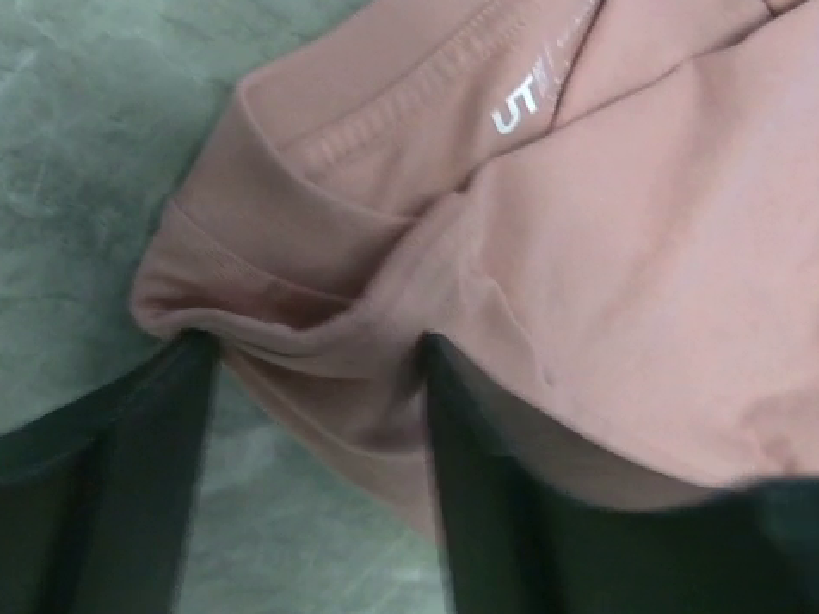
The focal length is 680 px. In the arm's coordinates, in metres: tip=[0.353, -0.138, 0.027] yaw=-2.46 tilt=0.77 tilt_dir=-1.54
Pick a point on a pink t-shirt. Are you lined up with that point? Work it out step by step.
Pink t-shirt: pixel (621, 191)
Going straight down, the gripper lands at: (316, 344)
Error right in the picture ≈ 0.098 m
Error up in the picture ≈ 0.025 m
Picture right, in the arm's axes = (cos(yaw), sin(yaw)) = (cos(-2.46), sin(-2.46)) = (-0.777, -0.630)
Picture up, in the arm's axes = (-sin(yaw), cos(yaw)) = (0.630, -0.777)
Move = error right × picture right + error up × picture up = 0.098 × (-0.777, -0.630) + 0.025 × (0.630, -0.777) = (-0.060, -0.081) m
New position = tip + move = (0.353, -0.138) + (-0.060, -0.081) = (0.293, -0.219) m
Length of the move = √((-0.060)² + (-0.081)²) = 0.101 m
Lined up (within 0.02 m)? 0.101 ≥ 0.02, so no
